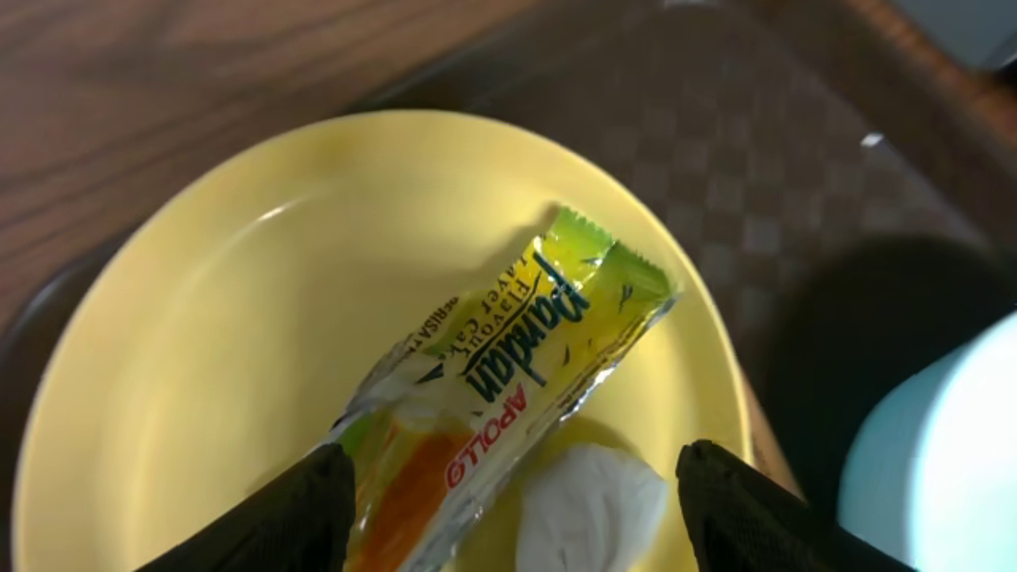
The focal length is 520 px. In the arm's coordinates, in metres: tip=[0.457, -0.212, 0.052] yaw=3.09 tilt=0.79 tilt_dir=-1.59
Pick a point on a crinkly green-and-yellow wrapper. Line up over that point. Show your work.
Crinkly green-and-yellow wrapper: at (510, 351)
Spot straight below the gripper: (513, 469)
Error right in the picture ≈ -0.001 m
Error up in the picture ≈ 0.030 m
Picture right, in the arm's axes = (cos(yaw), sin(yaw)) = (cos(3.09), sin(3.09)) = (-0.999, 0.052)
Picture up, in the arm's axes = (-sin(yaw), cos(yaw)) = (-0.052, -0.999)
Move = error right × picture right + error up × picture up = -0.001 × (-0.999, 0.052) + 0.030 × (-0.052, -0.999) = (-0.001, -0.030) m
Goal = tip + move = (0.457, -0.212) + (-0.001, -0.030) = (0.456, -0.242) m
Distance to move = √((-0.001)² + (-0.030)²) = 0.030 m
Lined up before moving (within 0.02 m)? 0.030 ≥ 0.02, so no
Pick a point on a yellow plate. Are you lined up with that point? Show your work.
Yellow plate: at (297, 259)
Spot straight below the gripper: (513, 469)
Error right in the picture ≈ -0.068 m
Error up in the picture ≈ 0.062 m
Picture right, in the arm's axes = (cos(yaw), sin(yaw)) = (cos(3.09), sin(3.09)) = (-0.999, 0.052)
Picture up, in the arm's axes = (-sin(yaw), cos(yaw)) = (-0.052, -0.999)
Move = error right × picture right + error up × picture up = -0.068 × (-0.999, 0.052) + 0.062 × (-0.052, -0.999) = (0.065, -0.065) m
Goal = tip + move = (0.457, -0.212) + (0.065, -0.065) = (0.522, -0.277) m
Distance to move = √(0.065² + (-0.065)²) = 0.092 m
Lined up (within 0.02 m)? 0.092 ≥ 0.02, so no
